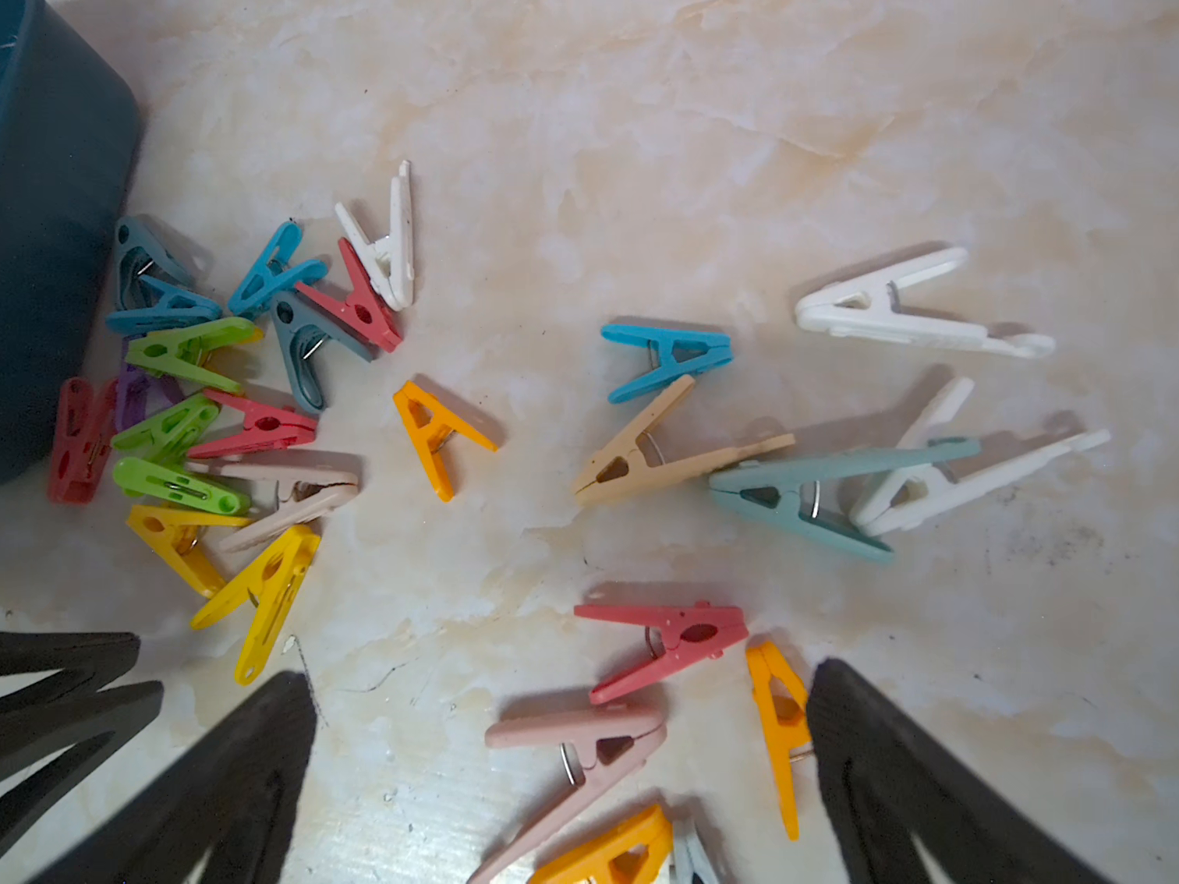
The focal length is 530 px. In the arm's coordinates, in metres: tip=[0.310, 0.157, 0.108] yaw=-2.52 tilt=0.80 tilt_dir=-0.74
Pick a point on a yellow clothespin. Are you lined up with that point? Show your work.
Yellow clothespin: at (270, 580)
Going straight down, the gripper lands at: (625, 649)
Error right in the picture ~ -0.139 m
Error up in the picture ~ 0.021 m
Picture right, in the arm's axes = (cos(yaw), sin(yaw)) = (cos(-2.52), sin(-2.52)) = (-0.813, -0.582)
Picture up, in the arm's axes = (-sin(yaw), cos(yaw)) = (0.582, -0.813)
Move = error right * picture right + error up * picture up = -0.139 * (-0.813, -0.582) + 0.021 * (0.582, -0.813) = (0.125, 0.064) m
Goal = tip + move = (0.310, 0.157) + (0.125, 0.064) = (0.435, 0.221) m
Length of the move = sqrt(0.125**2 + 0.064**2) = 0.140 m
Lined up (within 0.02 m)? 0.140 >= 0.02, so no
